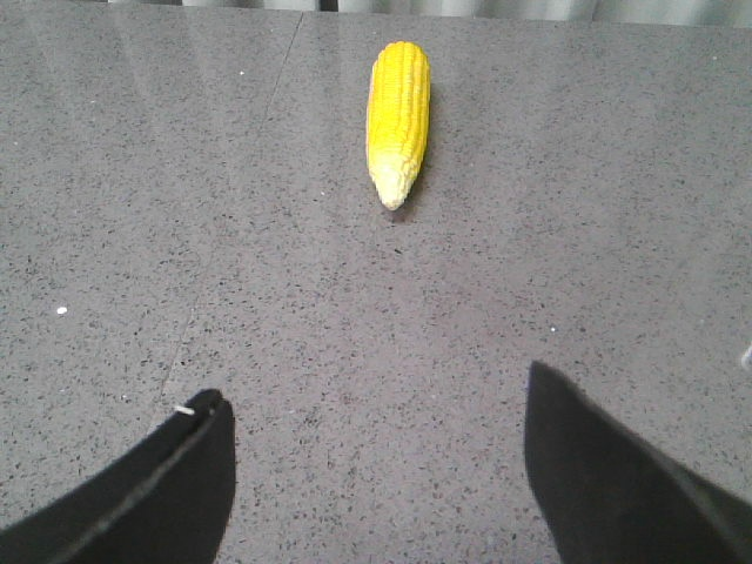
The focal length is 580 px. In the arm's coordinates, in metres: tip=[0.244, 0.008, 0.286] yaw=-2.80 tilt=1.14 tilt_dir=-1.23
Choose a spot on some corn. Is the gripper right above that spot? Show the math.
Corn: at (398, 121)
Where the gripper would land: below the picture
Gap right in the picture ≈ 0.015 m
Gap up in the picture ≈ 0.313 m
Picture right, in the arm's axes = (cos(yaw), sin(yaw)) = (cos(-2.80), sin(-2.80)) = (-0.942, -0.335)
Picture up, in the arm's axes = (-sin(yaw), cos(yaw)) = (0.335, -0.942)
Move = gap right * picture right + gap up * picture up = 0.015 * (-0.942, -0.335) + 0.313 * (0.335, -0.942) = (0.091, -0.300) m
New position = tip + move = (0.244, 0.008) + (0.091, -0.300) = (0.335, -0.292) m
Length of the move = sqrt(0.091^2 + (-0.300)^2) = 0.313 m
Lined up (within 0.02 m)? 0.313 >= 0.02, so no
